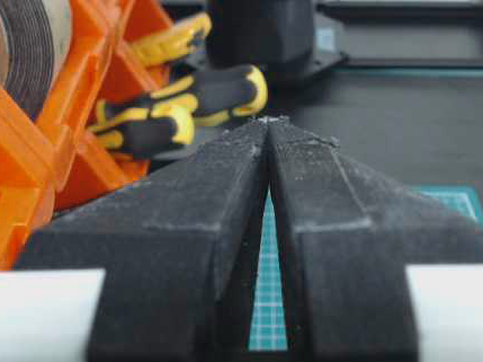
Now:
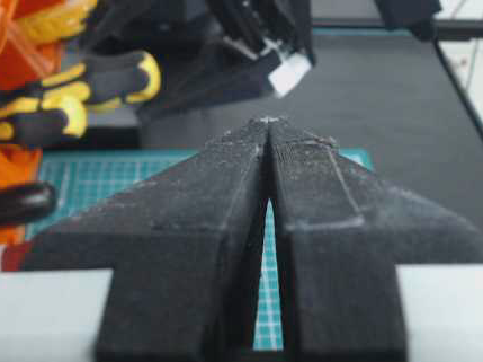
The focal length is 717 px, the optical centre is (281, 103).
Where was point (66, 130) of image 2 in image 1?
[176, 138]
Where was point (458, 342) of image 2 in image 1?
on the gripper
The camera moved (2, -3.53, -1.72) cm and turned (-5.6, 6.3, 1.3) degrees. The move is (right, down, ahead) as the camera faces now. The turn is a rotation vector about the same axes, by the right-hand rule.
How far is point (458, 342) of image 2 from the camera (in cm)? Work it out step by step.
Same point in image 1: it moves with the camera, so can't triangulate
Estimated depth: about 4.8 cm
